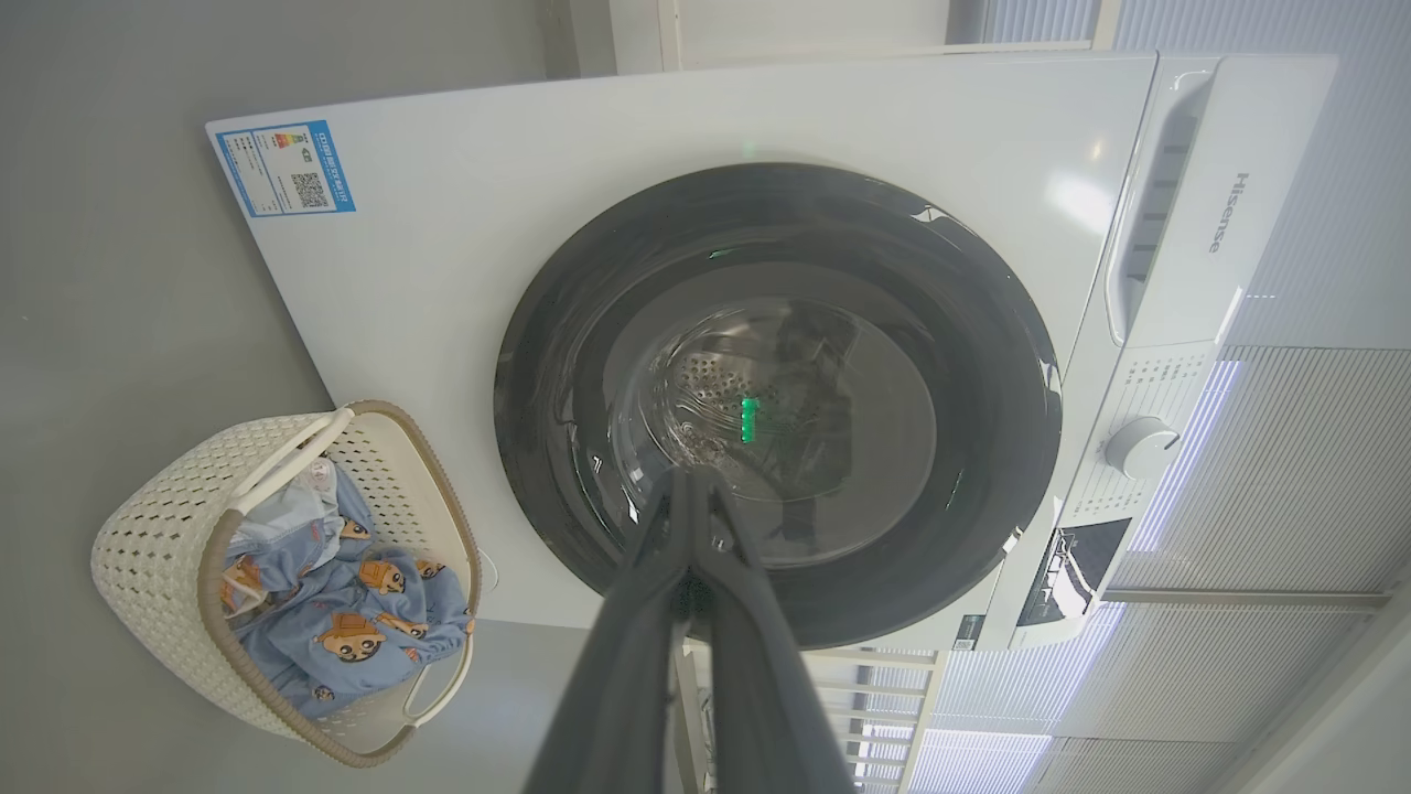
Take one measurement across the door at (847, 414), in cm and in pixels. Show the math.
Actual size ≈ 44.2 cm
Opposite edges: (508, 324), (1053, 470)
Apparent size = √((1053 - 508)² + (470 - 324)²) = 564 px
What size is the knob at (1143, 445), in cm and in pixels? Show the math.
Actual size ≈ 5.0 cm
Opposite edges: (1122, 473), (1162, 422)
Apparent size = √((1162 - 1122)² + (473 - 422)²) = 65 px
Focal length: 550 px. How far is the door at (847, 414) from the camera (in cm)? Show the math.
Depth = focal length · actual size / apparent size = 550 · 44.2 / 564 = 43.1 cm
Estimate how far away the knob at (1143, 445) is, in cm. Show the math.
Depth = focal length · actual size / apparent size = 550 · 5.0 / 65 = 42.3 cm
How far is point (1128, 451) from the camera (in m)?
0.430
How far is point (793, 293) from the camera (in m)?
0.412
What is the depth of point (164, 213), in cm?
39.4
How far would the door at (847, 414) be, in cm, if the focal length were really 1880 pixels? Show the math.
Depth = focal length · actual size / apparent size = 1880 · 44.2 / 564 = 147.3 cm
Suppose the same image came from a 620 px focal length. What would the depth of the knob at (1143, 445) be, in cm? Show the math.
Depth = focal length · actual size / apparent size = 620 · 5.0 / 65 = 47.7 cm
